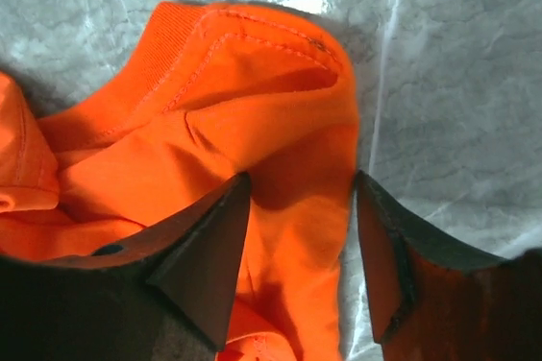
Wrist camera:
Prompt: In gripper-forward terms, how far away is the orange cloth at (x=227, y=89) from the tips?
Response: Approx. 0.8 inches

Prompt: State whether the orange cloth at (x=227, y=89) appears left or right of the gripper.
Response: Left

